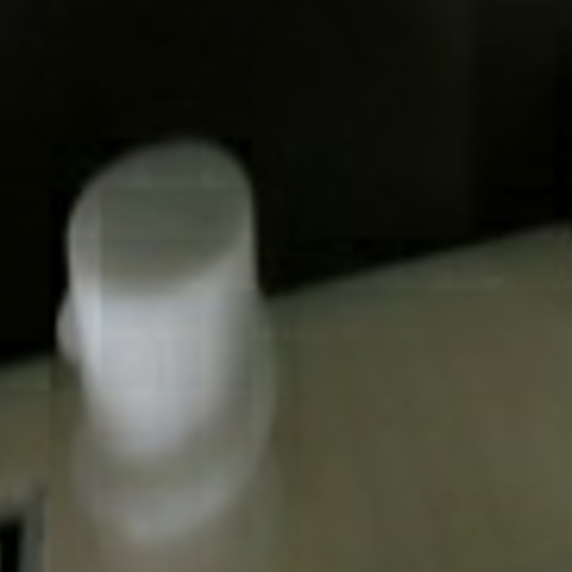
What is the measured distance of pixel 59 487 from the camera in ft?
0.40

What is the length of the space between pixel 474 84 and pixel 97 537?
6.5 centimetres

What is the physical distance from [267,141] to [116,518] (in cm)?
4.6

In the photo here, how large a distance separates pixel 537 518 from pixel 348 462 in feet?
0.07

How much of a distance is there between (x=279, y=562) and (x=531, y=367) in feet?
0.13

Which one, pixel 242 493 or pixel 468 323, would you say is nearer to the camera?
pixel 242 493

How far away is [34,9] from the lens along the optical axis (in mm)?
127

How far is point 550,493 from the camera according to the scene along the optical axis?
0.12 meters

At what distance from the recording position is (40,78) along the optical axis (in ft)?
0.43

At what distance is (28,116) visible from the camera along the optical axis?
0.13 meters

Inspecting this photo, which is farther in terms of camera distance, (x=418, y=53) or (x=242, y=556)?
(x=418, y=53)

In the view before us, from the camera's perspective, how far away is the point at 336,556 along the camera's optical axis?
4.48 inches

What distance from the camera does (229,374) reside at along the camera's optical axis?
0.334ft

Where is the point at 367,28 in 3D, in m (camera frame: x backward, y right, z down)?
(-0.136, 0.011, -0.020)

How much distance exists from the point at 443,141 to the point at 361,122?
0.01 meters

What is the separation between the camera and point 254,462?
0.341 feet

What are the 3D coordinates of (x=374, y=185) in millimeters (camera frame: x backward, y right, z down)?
(-143, 13, -8)

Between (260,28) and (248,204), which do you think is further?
(260,28)

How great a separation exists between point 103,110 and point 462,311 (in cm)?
5.2

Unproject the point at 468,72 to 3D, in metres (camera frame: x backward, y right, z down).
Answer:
(-0.140, 0.026, -0.017)

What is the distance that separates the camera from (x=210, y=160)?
10.9 cm
